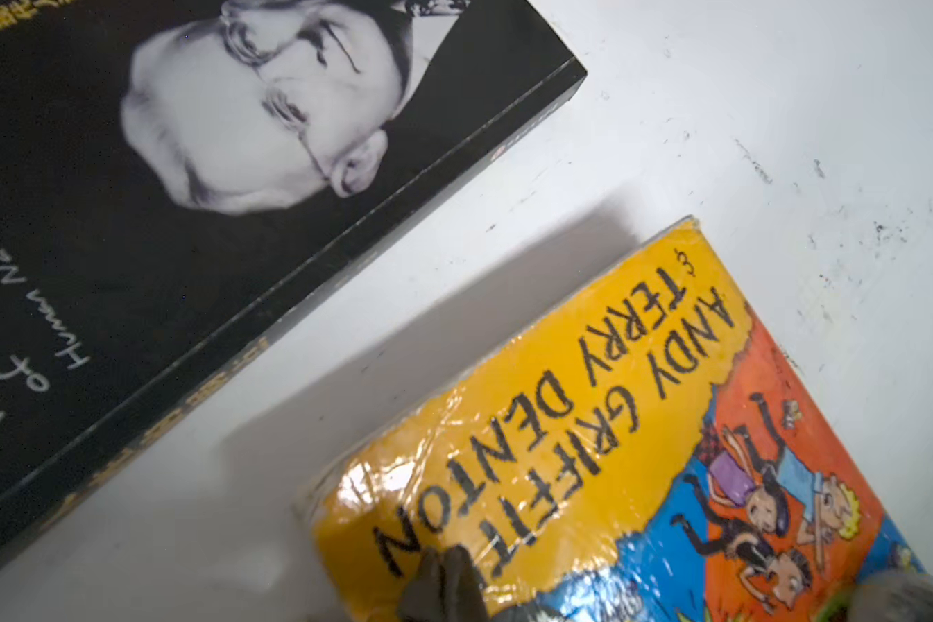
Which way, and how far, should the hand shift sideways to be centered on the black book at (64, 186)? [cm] 7.7 to the left
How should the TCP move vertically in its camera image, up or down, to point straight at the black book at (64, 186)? up
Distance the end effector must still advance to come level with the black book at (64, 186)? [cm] 3.4
